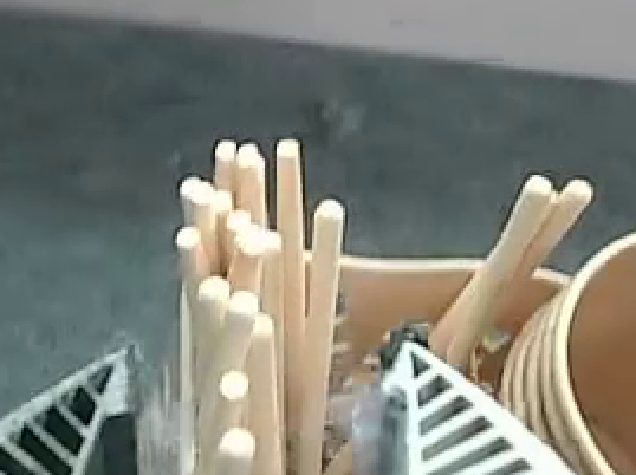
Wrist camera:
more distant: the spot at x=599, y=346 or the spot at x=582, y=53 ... The spot at x=582, y=53
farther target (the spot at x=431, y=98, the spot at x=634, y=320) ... The spot at x=431, y=98
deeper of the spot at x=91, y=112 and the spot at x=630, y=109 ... The spot at x=630, y=109
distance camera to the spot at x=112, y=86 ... 439 millimetres
